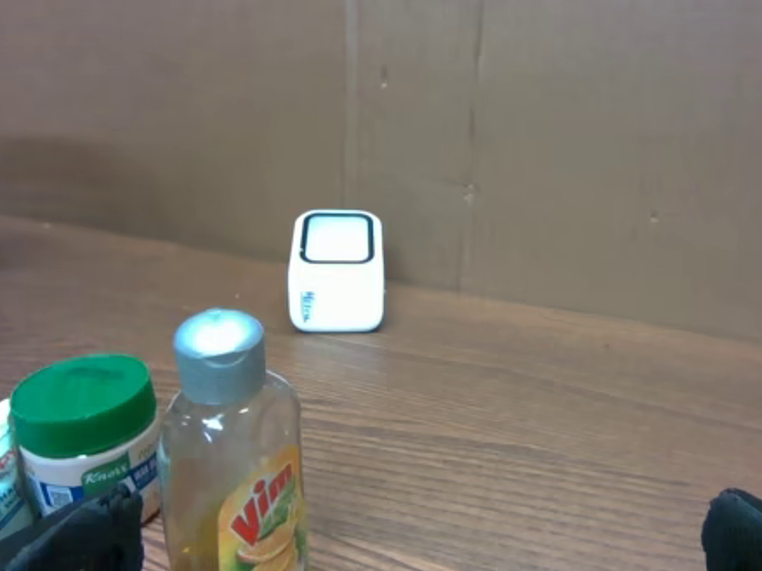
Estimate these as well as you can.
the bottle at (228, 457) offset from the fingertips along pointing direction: 9.7 cm
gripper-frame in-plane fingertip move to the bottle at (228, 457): 7.9 cm to the left, 6.7 cm down
